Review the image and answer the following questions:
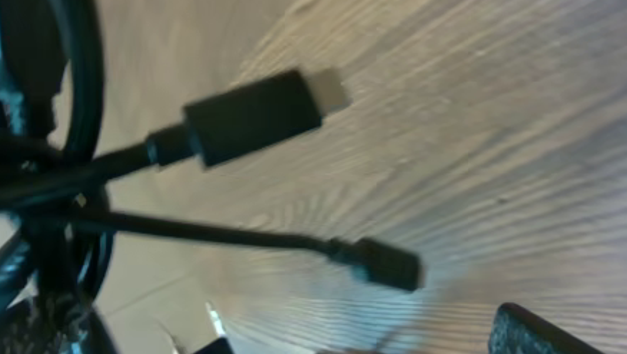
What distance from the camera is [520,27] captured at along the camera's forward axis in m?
0.260

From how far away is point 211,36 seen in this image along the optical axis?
536 millimetres

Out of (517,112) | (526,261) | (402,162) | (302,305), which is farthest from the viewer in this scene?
(302,305)

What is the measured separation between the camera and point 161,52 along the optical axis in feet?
2.233

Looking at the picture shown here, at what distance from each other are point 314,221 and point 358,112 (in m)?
0.163

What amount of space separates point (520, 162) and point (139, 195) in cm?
85.8

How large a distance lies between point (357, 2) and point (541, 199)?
185mm

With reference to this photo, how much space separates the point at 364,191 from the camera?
42.3cm

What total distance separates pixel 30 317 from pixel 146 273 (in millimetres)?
926

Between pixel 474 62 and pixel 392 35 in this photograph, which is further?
pixel 392 35

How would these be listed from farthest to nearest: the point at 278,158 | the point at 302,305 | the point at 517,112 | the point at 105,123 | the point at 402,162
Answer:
the point at 105,123, the point at 302,305, the point at 278,158, the point at 402,162, the point at 517,112

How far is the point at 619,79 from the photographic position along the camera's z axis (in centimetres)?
23.4

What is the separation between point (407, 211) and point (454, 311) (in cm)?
9.0

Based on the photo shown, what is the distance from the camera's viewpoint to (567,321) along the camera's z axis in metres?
0.313

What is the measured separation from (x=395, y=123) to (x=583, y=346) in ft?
0.959

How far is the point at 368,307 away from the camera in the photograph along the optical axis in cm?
49.1

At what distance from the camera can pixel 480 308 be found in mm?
368

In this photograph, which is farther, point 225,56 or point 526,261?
point 225,56

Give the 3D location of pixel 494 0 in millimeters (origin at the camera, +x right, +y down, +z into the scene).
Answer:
(102, -100, 265)

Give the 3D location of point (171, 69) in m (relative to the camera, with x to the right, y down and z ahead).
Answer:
(-0.212, -0.159, 0.669)

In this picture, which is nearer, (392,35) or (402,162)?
(392,35)

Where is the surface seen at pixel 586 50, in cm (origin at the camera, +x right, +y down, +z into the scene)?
(13.7, -6.4, 24.0)

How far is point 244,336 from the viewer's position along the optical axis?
87.8cm
